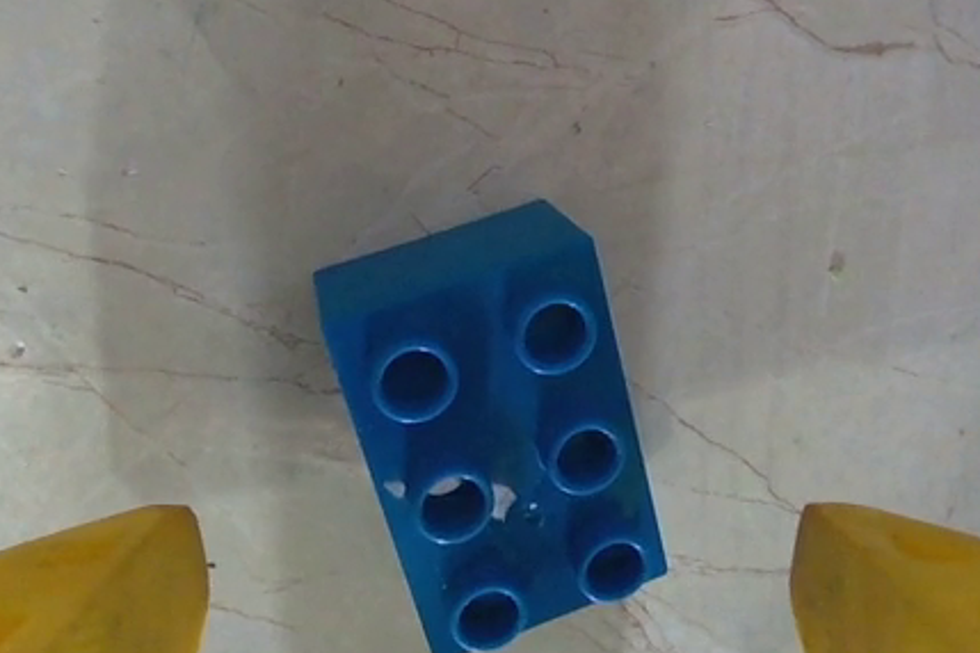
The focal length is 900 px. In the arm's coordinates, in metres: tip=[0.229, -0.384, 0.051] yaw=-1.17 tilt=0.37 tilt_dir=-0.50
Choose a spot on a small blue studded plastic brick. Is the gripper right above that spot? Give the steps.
Small blue studded plastic brick: at (469, 336)
Where the gripper would land: (474, 511)
Gap right in the image ≈ 0.000 m
Gap up in the image ≈ 0.020 m
Image right, in the arm's axes = (cos(yaw), sin(yaw)) = (cos(-1.17), sin(-1.17)) = (0.390, -0.921)
Image up, in the arm's axes = (-sin(yaw), cos(yaw)) = (0.921, 0.390)
Move = gap right * image right + gap up * image up = 0.000 * (0.390, -0.921) + 0.020 * (0.921, 0.390) = (0.018, 0.008) m
Goal = tip + move = (0.229, -0.384) + (0.018, 0.008) = (0.247, -0.376) m
Distance to move = sqrt(0.018^2 + 0.008^2) = 0.01970 m
Lined up (within 0.02 m)? 0.01970 < 0.02, so yes
